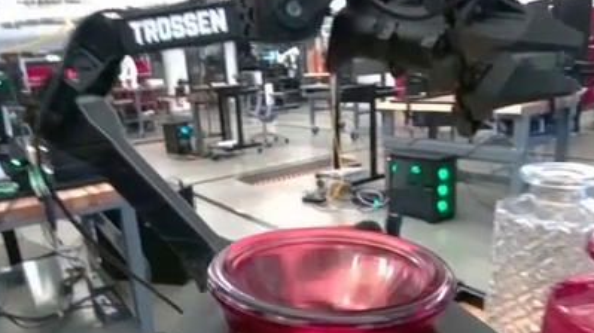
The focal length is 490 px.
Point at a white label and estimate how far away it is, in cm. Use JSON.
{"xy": [186, 26], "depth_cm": 44.5}
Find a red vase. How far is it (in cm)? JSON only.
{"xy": [332, 293], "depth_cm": 9.9}
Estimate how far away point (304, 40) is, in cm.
43.8
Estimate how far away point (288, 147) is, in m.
5.875
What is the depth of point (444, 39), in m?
0.363
